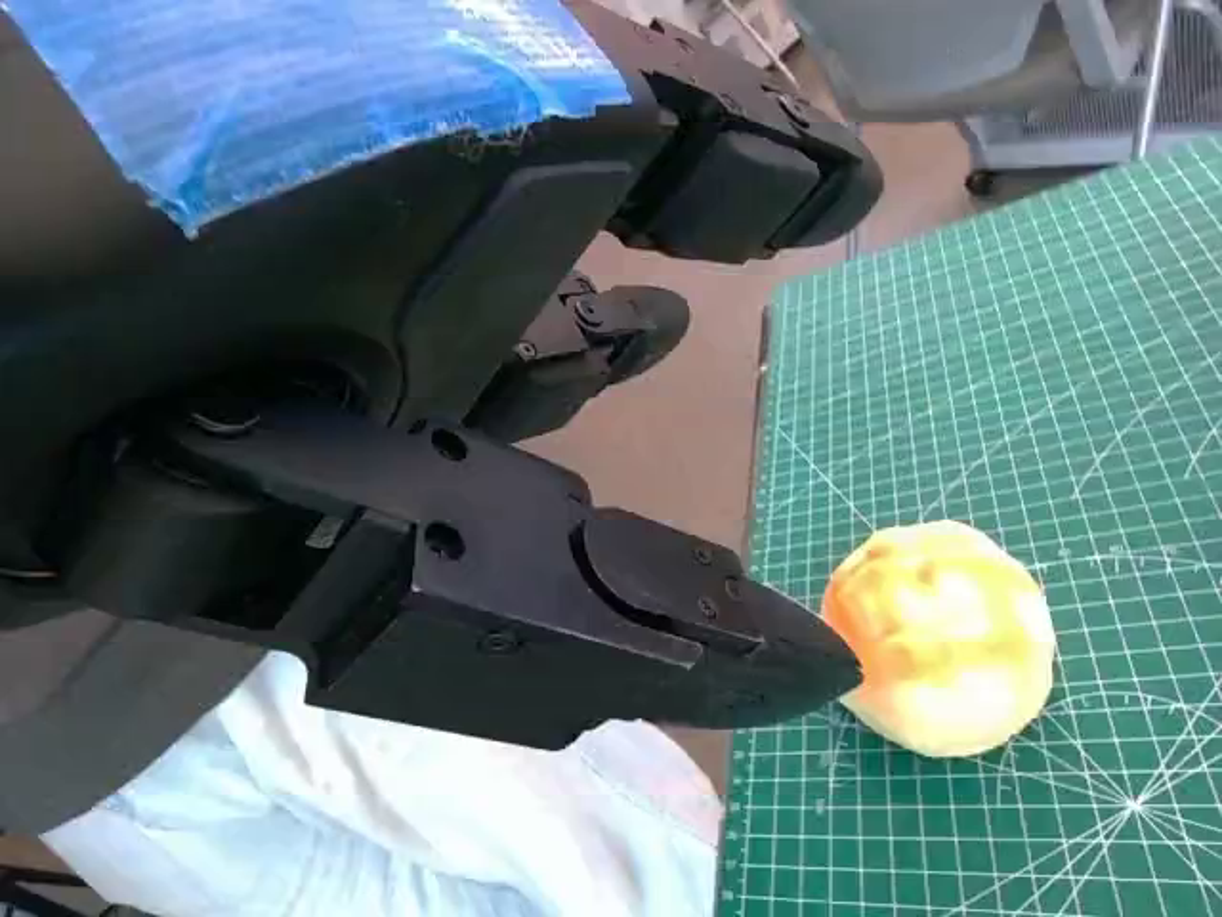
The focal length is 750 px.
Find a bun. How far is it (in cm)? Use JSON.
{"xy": [944, 639], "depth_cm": 21.6}
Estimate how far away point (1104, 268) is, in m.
0.351
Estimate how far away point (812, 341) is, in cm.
42.6
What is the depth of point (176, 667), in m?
0.315
